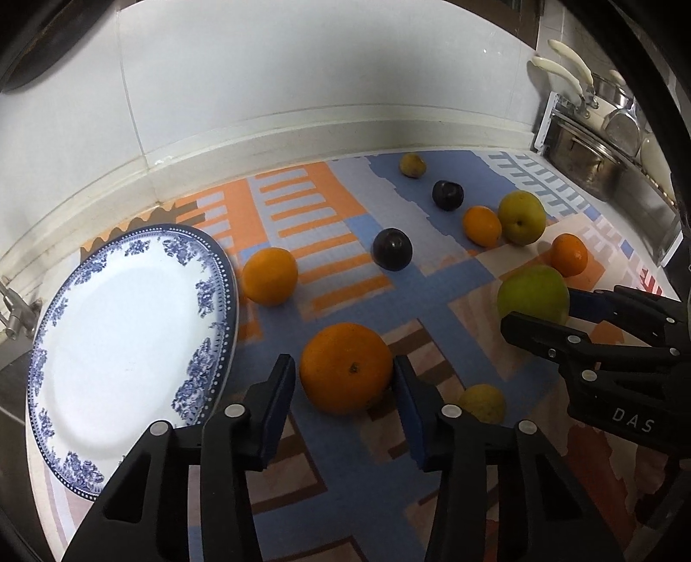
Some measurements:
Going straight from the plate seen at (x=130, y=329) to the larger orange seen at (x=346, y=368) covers 14.9 centimetres.
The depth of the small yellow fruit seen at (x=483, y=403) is 10.0 centimetres.
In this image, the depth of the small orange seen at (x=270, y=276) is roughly 14.0 centimetres.
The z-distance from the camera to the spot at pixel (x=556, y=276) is 12.0 centimetres.
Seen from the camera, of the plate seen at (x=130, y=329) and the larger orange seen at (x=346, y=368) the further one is the plate.
